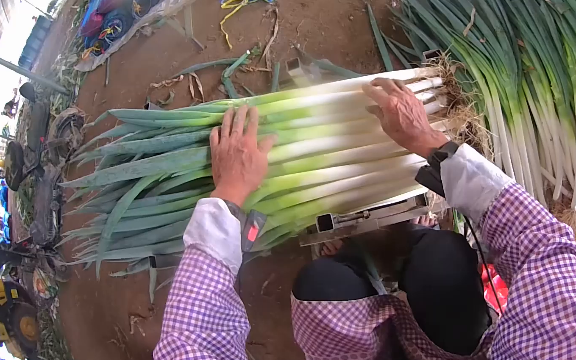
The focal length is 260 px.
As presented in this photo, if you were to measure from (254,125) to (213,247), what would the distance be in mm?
221

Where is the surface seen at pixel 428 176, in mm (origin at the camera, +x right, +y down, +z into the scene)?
(222, -3, 372)

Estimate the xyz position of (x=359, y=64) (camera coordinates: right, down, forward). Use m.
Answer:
(0.246, -0.418, 0.851)

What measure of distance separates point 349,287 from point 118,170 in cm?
47.4

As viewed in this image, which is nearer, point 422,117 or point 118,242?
point 422,117

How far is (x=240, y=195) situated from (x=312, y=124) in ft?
0.616

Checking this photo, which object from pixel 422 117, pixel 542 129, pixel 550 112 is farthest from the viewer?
pixel 542 129

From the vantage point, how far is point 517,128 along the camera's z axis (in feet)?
1.679

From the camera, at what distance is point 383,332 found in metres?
0.318

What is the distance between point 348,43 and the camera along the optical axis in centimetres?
89.1

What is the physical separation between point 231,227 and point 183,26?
1.028 m

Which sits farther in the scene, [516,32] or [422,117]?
[516,32]

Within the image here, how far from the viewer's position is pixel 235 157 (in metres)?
0.415

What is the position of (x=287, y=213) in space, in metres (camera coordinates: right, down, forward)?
(-0.001, 0.058, 0.446)

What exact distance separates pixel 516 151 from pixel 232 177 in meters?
0.738

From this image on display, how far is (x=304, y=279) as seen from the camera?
33.9 cm

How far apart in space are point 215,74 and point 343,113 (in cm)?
81.9

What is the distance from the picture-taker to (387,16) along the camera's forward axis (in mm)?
848

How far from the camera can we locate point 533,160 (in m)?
0.501

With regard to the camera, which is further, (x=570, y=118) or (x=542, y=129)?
(x=542, y=129)

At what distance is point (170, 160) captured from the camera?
0.458m

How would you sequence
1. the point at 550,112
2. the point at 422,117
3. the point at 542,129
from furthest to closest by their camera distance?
the point at 542,129 → the point at 550,112 → the point at 422,117

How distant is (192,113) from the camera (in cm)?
49.5
